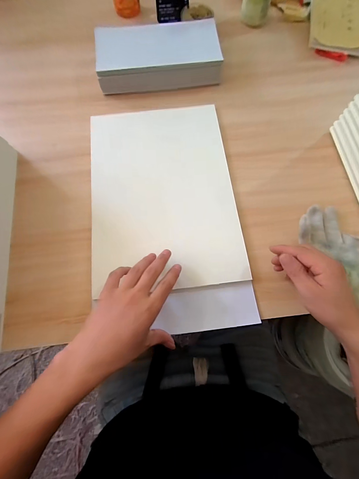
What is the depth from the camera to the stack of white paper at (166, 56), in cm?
51.1
